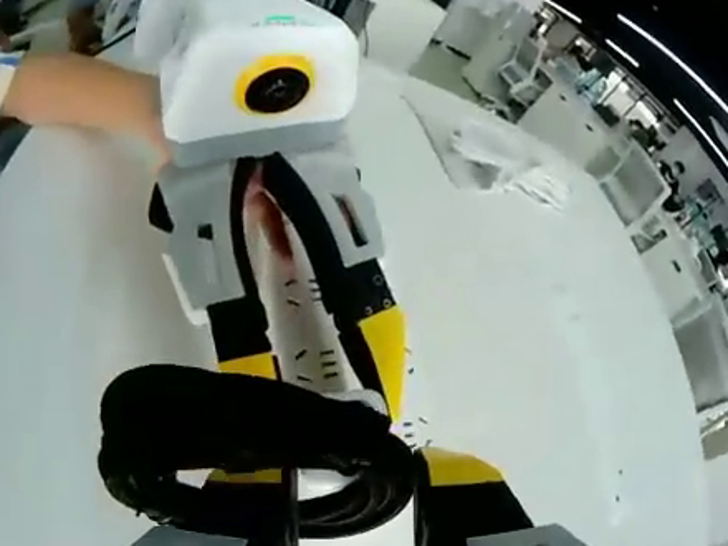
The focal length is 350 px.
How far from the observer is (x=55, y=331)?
0.471ft

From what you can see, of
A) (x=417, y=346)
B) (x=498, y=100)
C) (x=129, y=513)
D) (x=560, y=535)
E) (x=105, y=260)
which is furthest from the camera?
(x=498, y=100)

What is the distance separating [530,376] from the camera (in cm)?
29.1

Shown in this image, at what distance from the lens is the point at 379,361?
0.500 feet

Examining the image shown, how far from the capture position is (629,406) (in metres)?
0.35

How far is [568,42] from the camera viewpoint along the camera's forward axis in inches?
135.93

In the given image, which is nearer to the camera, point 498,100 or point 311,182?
point 311,182

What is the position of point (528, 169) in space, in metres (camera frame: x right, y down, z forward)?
(0.231, -0.149, 0.443)

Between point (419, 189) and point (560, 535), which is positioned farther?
point (419, 189)

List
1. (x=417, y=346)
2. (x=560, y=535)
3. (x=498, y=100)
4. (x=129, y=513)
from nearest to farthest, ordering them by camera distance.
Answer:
(x=560, y=535)
(x=129, y=513)
(x=417, y=346)
(x=498, y=100)

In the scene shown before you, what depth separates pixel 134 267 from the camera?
0.19 m

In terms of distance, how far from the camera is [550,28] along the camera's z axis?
3.51m

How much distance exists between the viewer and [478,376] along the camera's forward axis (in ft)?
0.88

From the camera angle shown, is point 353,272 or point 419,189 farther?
point 419,189

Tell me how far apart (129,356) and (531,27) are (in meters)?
4.00

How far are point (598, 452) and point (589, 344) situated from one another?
13.7 cm

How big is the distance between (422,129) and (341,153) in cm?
32.7

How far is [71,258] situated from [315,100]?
18.3cm

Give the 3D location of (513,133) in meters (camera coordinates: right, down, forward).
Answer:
(0.318, -0.304, 0.663)

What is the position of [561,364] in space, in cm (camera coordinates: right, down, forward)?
(21.0, 9.3, 32.1)

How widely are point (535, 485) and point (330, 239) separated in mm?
260

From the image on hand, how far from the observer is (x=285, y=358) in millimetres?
185

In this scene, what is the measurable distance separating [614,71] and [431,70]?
2927 mm
